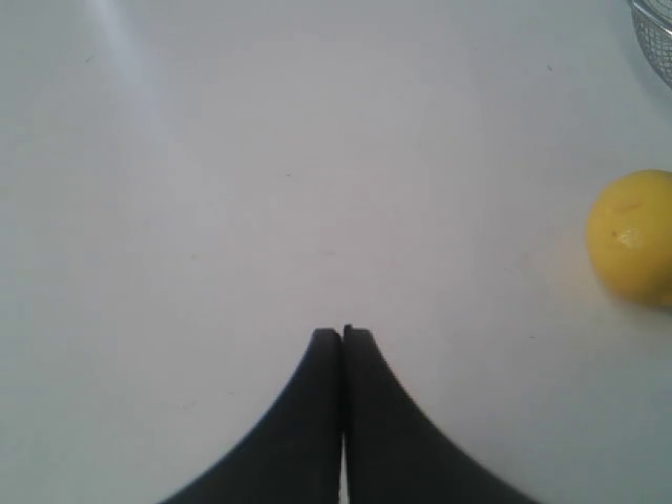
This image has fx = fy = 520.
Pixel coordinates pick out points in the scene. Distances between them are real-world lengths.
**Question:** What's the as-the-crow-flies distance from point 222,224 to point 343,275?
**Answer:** 79 mm

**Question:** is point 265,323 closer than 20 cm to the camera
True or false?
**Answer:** False

